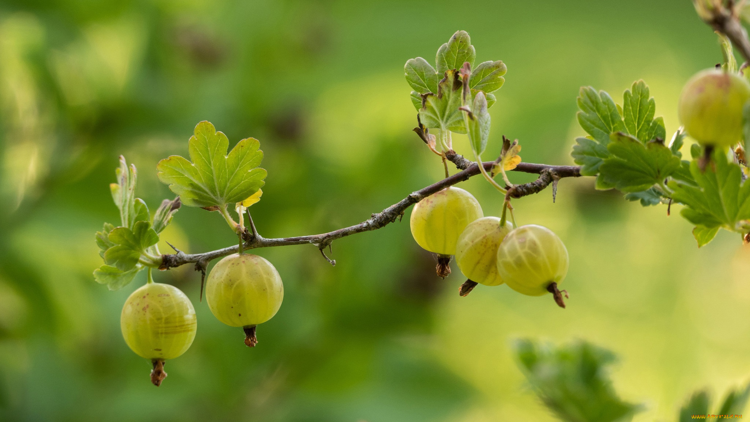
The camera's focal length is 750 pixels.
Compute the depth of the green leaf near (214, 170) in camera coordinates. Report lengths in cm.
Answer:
15.8
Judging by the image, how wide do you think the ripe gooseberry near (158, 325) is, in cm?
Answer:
1.7
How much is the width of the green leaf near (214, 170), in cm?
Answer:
2.2
